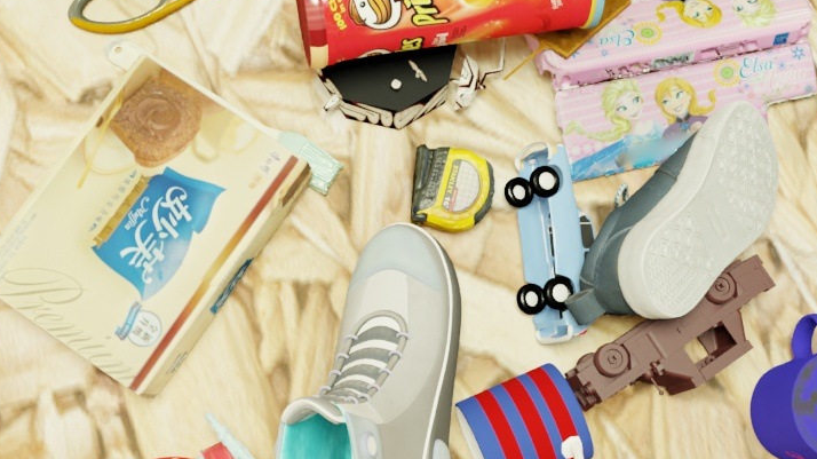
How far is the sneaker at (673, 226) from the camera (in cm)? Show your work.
Edge pixels: (579, 324), (770, 133)
Actual size parallel to the image plane ≈ 20.4 cm
Size in pixels = sqrt((770 - 579)^2 + (324 - 133)^2) = 270 px
Focal length ≈ 1050 px
Depth = focal length * actual size / size in pixels = 1050 * 20.4 / 270 = 79.3 cm
